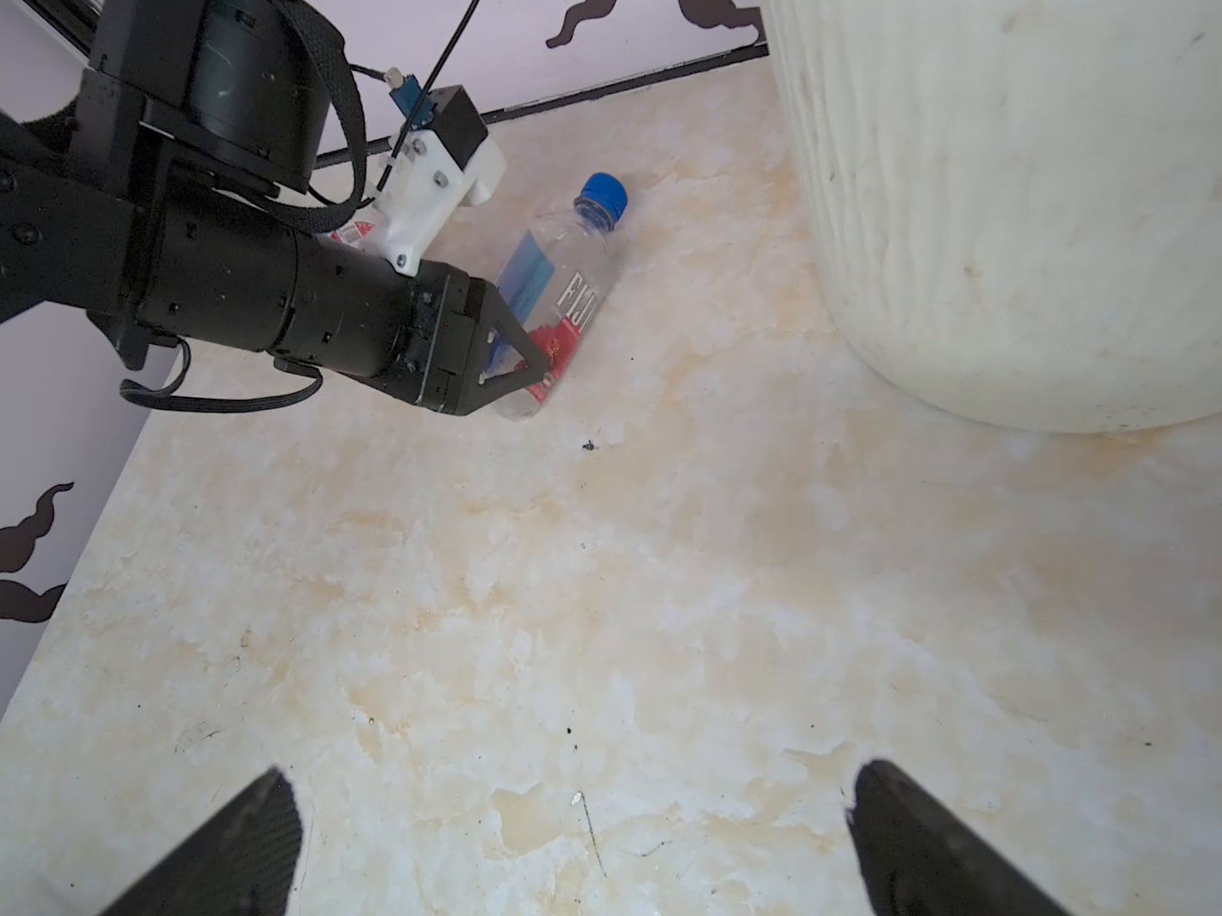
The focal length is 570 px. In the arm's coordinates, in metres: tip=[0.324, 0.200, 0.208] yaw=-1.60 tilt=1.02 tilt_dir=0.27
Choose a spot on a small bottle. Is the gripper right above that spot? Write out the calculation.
Small bottle: pixel (554, 282)
Going straight down, the gripper lands at: (771, 802)
Gap right in the image ≈ -0.089 m
Gap up in the image ≈ 0.284 m
Image right, in the arm's axes = (cos(yaw), sin(yaw)) = (cos(-1.60), sin(-1.60)) = (-0.029, -1.000)
Image up, in the arm's axes = (-sin(yaw), cos(yaw)) = (1.000, -0.029)
Move = gap right · image right + gap up · image up = -0.089 · (-0.029, -1.000) + 0.284 · (1.000, -0.029) = (0.287, 0.081) m
Target = tip + move = (0.324, 0.200) + (0.287, 0.081) = (0.611, 0.281) m
Distance to move = √(0.287² + 0.081²) = 0.298 m
Lined up (within 0.02 m)? 0.298 ≥ 0.02, so no
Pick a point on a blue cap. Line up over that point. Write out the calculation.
Blue cap: pixel (599, 197)
Going straight down, the gripper lands at: (771, 802)
Gap right in the image ≈ -0.053 m
Gap up in the image ≈ 0.334 m
Image right, in the arm's axes = (cos(yaw), sin(yaw)) = (cos(-1.60), sin(-1.60)) = (-0.029, -1.000)
Image up, in the arm's axes = (-sin(yaw), cos(yaw)) = (1.000, -0.029)
Move = gap right · image right + gap up · image up = -0.053 · (-0.029, -1.000) + 0.334 · (1.000, -0.029) = (0.336, 0.043) m
Target = tip + move = (0.324, 0.200) + (0.336, 0.043) = (0.660, 0.243) m
Distance to move = √(0.336² + 0.043²) = 0.339 m
Lined up already (within 0.02 m)? 0.339 ≥ 0.02, so no
